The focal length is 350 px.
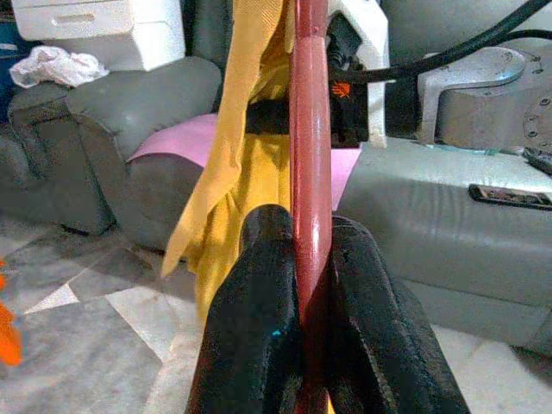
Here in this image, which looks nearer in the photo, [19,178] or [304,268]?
[304,268]

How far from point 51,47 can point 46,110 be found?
17.6cm

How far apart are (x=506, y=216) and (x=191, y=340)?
32.87 inches

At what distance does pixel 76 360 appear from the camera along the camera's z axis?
0.89 metres

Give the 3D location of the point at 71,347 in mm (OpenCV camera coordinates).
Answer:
(-548, 371, 920)

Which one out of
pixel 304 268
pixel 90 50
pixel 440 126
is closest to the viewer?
pixel 304 268

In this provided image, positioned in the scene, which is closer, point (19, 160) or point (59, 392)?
point (59, 392)

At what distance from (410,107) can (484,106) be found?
0.05 m

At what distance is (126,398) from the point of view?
82.1 centimetres

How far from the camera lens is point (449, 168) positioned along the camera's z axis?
928 millimetres

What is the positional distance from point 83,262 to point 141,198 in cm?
39.3

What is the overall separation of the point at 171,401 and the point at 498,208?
0.88m

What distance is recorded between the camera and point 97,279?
3.631 feet

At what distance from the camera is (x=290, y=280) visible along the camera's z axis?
6.6 centimetres

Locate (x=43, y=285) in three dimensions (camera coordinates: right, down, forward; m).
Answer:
(-0.730, 0.247, 1.082)

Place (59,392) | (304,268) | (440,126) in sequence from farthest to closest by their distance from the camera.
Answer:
(59,392)
(440,126)
(304,268)

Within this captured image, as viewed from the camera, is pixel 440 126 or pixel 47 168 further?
pixel 47 168

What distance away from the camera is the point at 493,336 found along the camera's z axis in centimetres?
94.0

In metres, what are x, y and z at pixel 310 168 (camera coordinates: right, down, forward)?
(0.007, -0.009, 0.080)

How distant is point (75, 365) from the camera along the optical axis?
2.891ft

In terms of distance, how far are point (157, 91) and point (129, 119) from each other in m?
0.16

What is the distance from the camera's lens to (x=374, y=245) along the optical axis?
7.5 centimetres

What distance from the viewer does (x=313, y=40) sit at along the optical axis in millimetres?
91
